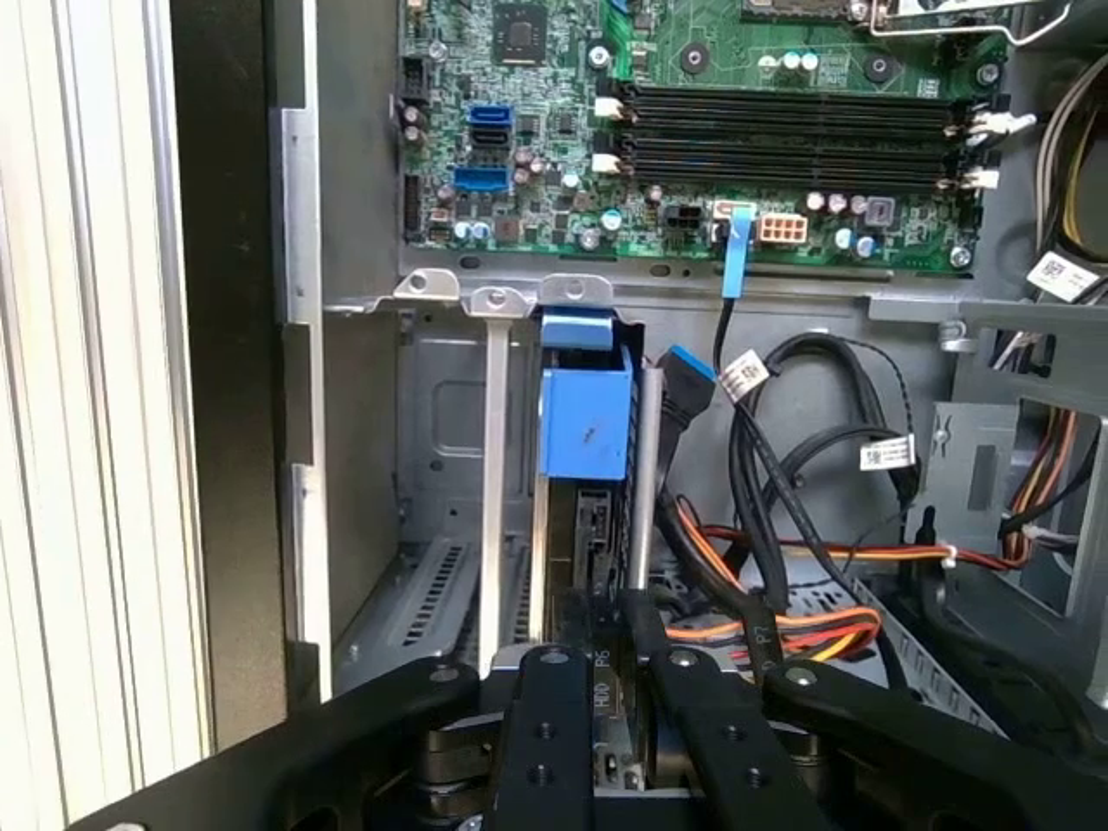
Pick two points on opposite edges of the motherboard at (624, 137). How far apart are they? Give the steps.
True size ≈ 23.0 cm
Edge pixels: (400, 137), (972, 137)
Apparent size = 972 - 400 = 572 px
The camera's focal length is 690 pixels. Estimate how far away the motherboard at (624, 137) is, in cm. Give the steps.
Distance from the camera = focal length * true size / apparent size = 690 * 23.0 / 572 = 27.7 cm
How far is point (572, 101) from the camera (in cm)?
28.1
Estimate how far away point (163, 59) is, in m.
0.30
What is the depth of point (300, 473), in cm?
15.7
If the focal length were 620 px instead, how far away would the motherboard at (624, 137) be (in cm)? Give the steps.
Distance from the camera = focal length * true size / apparent size = 620 * 23.0 / 572 = 24.9 cm
